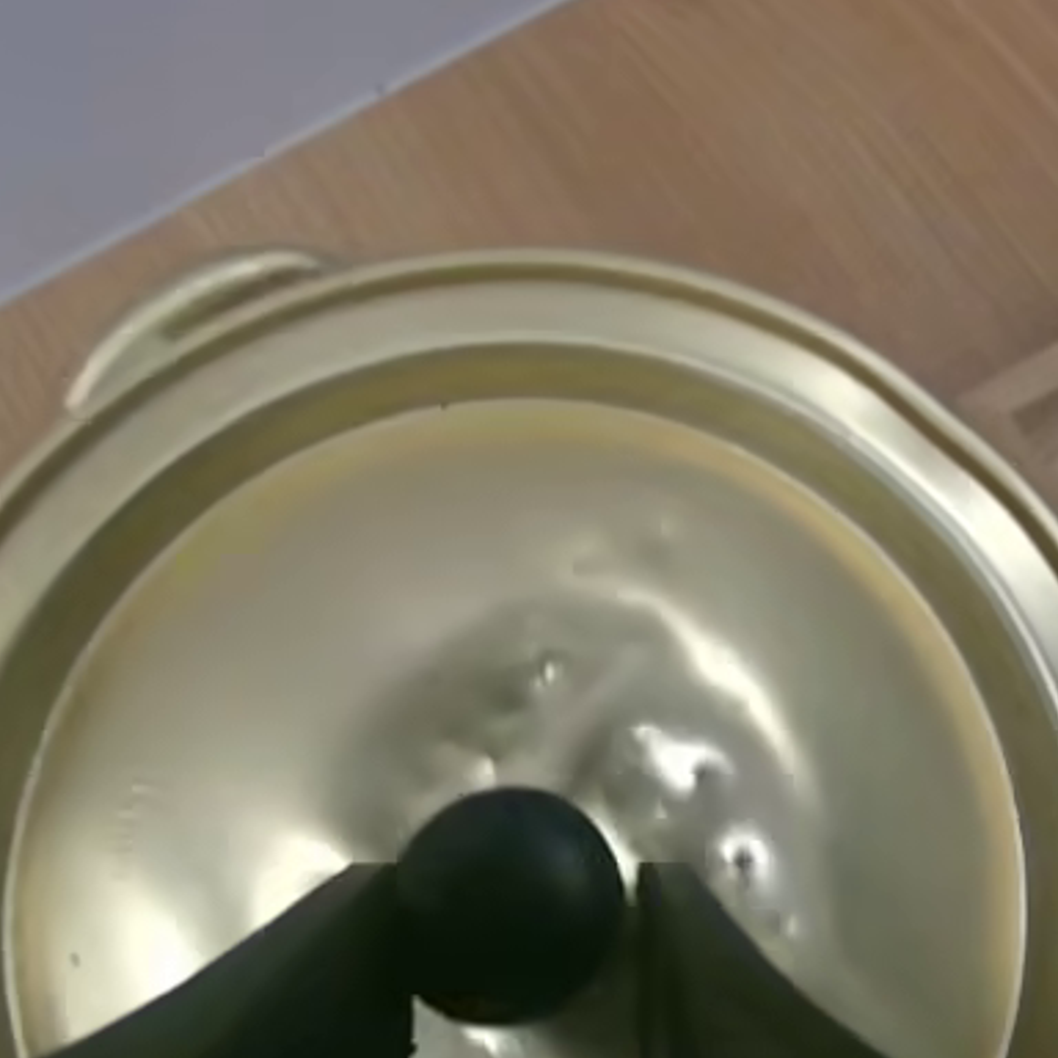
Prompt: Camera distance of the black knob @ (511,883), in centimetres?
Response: Around 12 centimetres

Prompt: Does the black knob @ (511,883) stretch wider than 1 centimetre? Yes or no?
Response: Yes

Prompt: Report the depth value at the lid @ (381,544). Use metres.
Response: Around 0.14 metres

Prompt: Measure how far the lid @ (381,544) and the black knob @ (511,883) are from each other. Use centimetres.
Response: Around 5 centimetres

